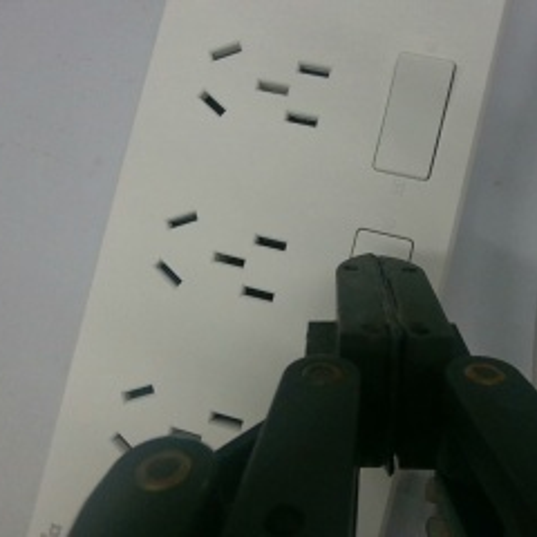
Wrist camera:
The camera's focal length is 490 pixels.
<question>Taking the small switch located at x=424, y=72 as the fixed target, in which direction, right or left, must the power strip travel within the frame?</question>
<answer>right</answer>
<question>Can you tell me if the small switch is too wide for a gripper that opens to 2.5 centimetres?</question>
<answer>nope</answer>
